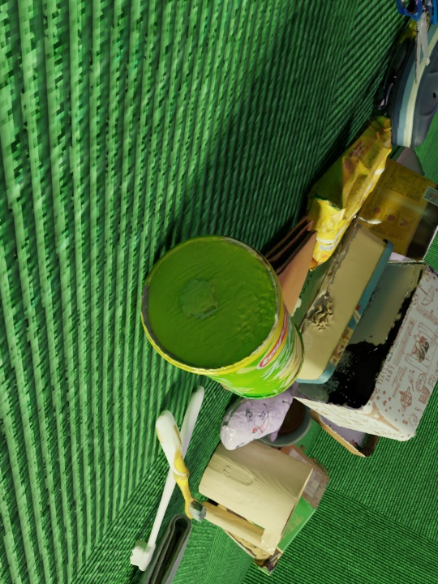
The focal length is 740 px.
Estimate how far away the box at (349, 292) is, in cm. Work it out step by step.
Opposite edges: (371, 231), (296, 381)
True size ≈ 17.5 cm
Apparent size = √((371 - 296)² + (381 - 231)²) = 168 px
Depth = focal length · true size / apparent size = 740 · 17.5 / 168 = 77.1 cm
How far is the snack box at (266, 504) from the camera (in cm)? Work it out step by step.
Opposite edges: (300, 447), (233, 540)
True size ≈ 14.2 cm
Apparent size = √((300 - 233)² + (540 - 447)²) = 115 px
Depth = focal length · true size / apparent size = 740 · 14.2 / 115 = 91.4 cm
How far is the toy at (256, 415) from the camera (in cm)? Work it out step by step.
Opposite edges: (220, 430), (292, 401)
True size ≈ 8.3 cm
Apparent size = √((292 - 220)² + (430 - 401)²) = 78 px
Depth = focal length · true size / apparent size = 740 · 8.3 / 78 = 78.7 cm
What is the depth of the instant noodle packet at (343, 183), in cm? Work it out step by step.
Opposite edges: (391, 132), (312, 257)
True size ≈ 14.0 cm
Apparent size = √((391 - 312)² + (257 - 132)²) = 148 px
Depth = focal length · true size / apparent size = 740 · 14.0 / 148 = 70.0 cm
